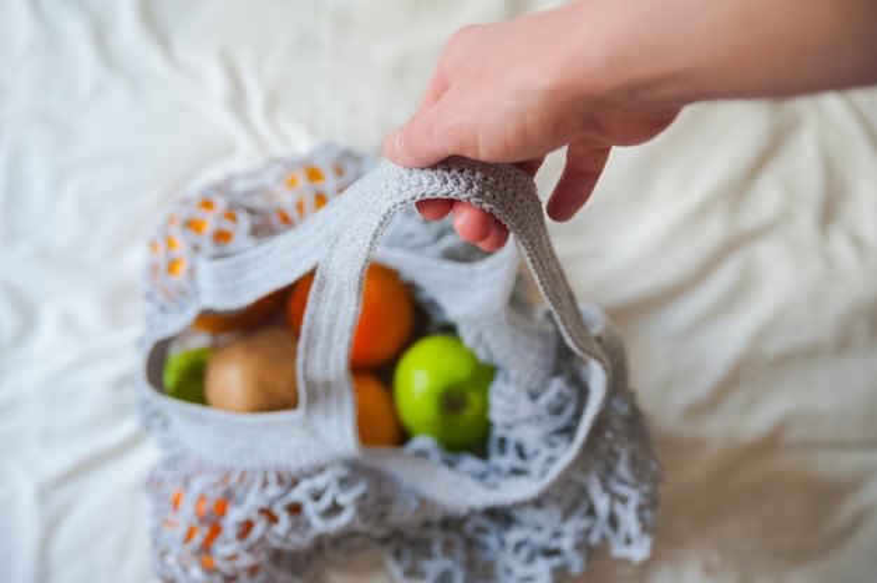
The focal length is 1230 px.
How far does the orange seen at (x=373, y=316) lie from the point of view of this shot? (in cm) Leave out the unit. 75.7
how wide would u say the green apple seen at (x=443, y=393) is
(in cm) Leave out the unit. 7.2
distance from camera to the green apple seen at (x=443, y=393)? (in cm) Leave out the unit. 74.8
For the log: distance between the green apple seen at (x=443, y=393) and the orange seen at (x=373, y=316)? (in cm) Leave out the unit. 6.4
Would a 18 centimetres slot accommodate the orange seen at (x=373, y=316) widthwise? Yes.
